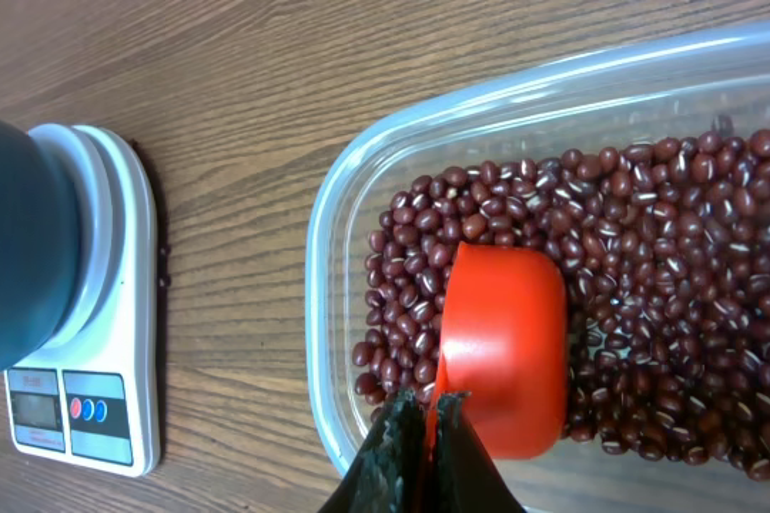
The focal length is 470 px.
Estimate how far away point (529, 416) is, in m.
0.117
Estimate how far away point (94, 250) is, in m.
0.259
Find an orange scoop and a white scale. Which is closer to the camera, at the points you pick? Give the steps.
Orange scoop: at (504, 314), depth ≈ 11.8 cm
White scale: at (79, 386), depth ≈ 28.8 cm
Depths: 11.8 < 28.8
Answer: orange scoop
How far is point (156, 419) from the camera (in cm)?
27.4
